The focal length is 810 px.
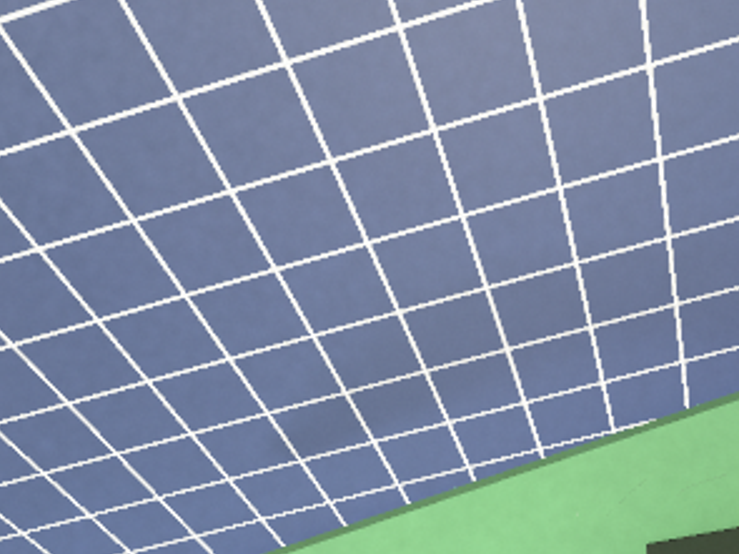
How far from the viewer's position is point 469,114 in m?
0.112

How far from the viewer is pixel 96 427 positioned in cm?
15.1

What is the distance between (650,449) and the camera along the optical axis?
0.157 m

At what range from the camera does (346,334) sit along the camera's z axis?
0.138 m
